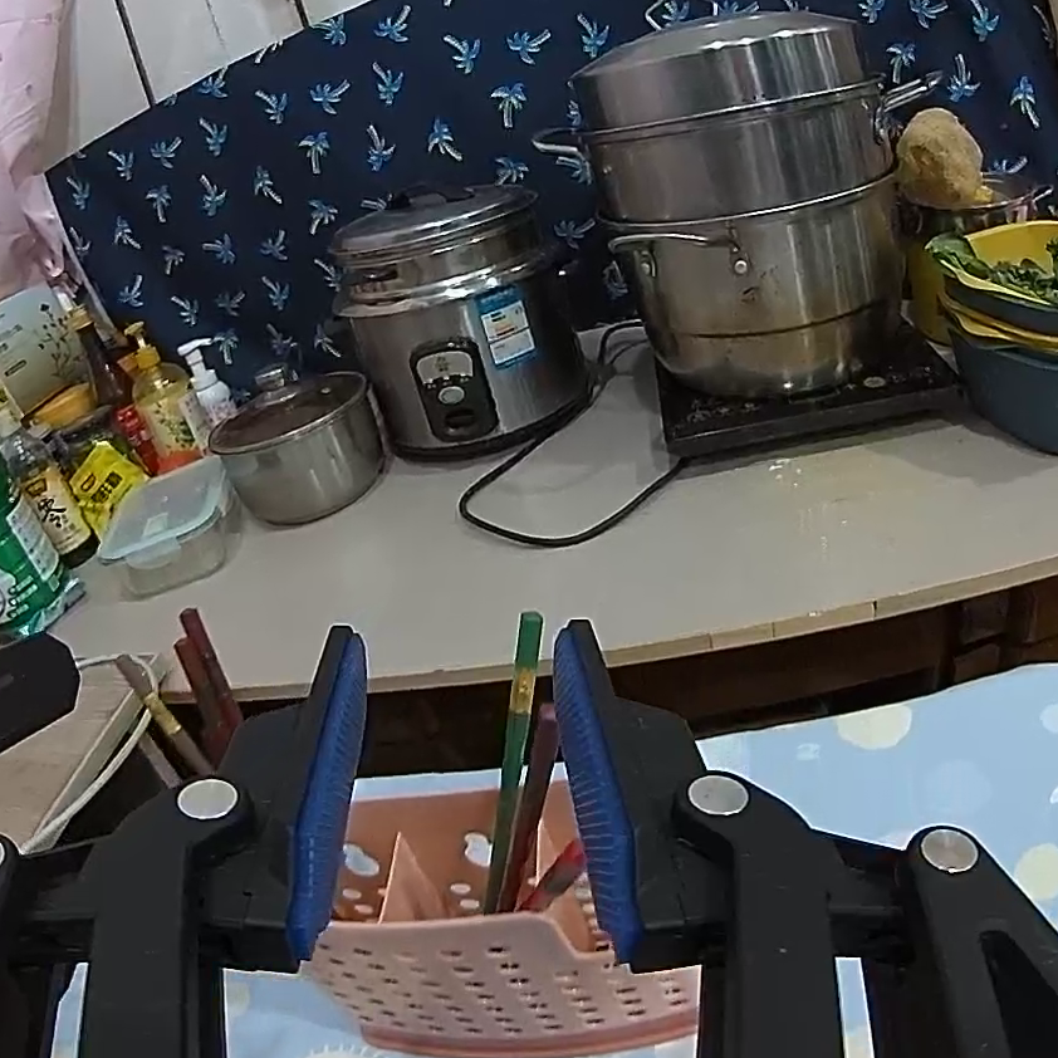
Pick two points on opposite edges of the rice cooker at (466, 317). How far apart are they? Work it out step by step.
Actual size ≈ 23.1 cm
Edge pixels: (350, 338), (565, 300)
Size in pixels = √((565 - 350)² + (338 - 300)²) = 218 px
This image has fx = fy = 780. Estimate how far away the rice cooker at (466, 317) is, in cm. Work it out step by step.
Depth = focal length × actual size / size in pixels = 780 × 23.1 / 218 = 82.7 cm
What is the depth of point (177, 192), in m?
1.051
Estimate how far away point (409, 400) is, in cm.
81.5
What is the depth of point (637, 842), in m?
0.072
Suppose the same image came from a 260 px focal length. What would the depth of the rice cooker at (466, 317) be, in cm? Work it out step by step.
Depth = focal length × actual size / size in pixels = 260 × 23.1 / 218 = 27.6 cm
